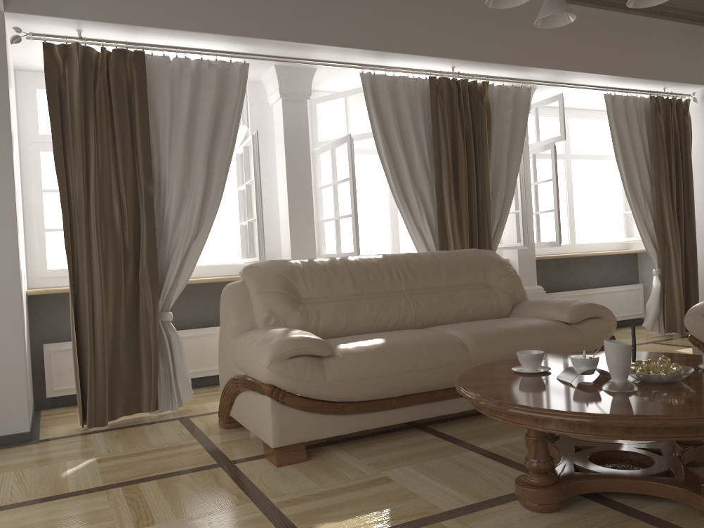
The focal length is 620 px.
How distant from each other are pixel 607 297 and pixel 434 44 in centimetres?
330

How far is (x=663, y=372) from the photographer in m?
2.09

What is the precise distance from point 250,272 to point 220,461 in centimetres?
104

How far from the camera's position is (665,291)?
18.7 ft

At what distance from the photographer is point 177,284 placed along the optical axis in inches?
153

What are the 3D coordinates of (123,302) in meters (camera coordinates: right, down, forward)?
(-1.35, 0.22, 3.66)

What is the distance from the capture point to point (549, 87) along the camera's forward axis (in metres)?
5.55

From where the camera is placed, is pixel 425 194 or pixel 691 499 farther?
pixel 425 194

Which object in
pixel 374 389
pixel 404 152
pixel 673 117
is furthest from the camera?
pixel 673 117

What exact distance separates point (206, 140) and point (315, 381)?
6.28ft

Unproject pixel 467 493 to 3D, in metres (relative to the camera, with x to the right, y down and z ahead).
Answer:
(0.42, 0.83, 2.26)

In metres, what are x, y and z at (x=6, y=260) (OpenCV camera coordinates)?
(-1.83, -0.02, 3.29)

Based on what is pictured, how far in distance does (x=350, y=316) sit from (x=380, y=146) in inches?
62.7

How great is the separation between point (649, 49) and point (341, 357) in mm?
4421

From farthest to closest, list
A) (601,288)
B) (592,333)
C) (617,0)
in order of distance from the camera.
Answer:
(601,288) → (617,0) → (592,333)

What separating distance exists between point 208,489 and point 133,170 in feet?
6.79

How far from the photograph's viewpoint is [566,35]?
199 inches

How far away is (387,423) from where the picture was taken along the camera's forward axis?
2934 mm

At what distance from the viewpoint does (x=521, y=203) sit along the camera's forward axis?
528cm

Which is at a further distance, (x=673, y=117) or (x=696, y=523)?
(x=673, y=117)

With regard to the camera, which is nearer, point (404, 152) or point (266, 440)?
point (266, 440)

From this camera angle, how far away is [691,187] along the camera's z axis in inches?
229

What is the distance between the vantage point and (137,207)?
376 cm
